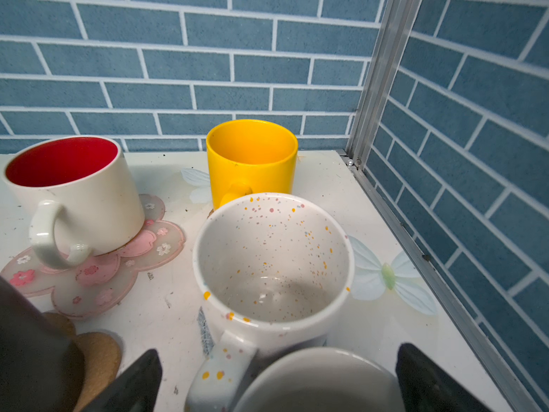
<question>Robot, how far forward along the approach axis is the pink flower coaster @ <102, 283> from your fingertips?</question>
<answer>0.108m.</answer>
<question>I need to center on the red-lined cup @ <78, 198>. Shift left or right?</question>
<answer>Left.</answer>
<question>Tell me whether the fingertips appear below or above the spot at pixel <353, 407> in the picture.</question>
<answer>Above.</answer>
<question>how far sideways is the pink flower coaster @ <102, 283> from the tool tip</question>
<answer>Left: 0.158m.</answer>
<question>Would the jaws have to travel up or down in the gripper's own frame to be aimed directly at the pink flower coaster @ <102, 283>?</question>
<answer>Down.</answer>
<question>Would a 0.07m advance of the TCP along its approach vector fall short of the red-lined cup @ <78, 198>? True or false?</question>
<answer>True.</answer>
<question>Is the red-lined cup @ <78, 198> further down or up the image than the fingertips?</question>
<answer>Up.</answer>
